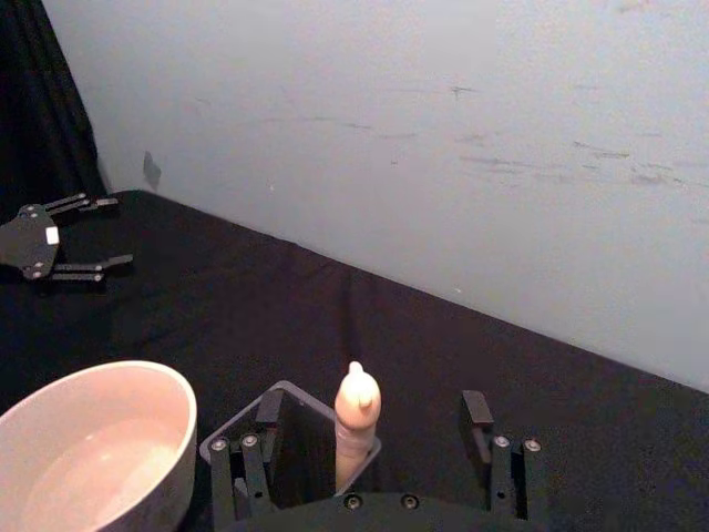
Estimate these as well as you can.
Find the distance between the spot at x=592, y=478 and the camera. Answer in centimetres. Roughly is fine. 29
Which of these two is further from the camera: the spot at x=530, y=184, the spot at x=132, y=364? spot at x=530, y=184
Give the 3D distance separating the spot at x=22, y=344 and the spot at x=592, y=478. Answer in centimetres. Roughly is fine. 53
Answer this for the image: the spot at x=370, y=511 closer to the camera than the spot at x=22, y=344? Yes.
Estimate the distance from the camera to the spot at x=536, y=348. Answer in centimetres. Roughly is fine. 41
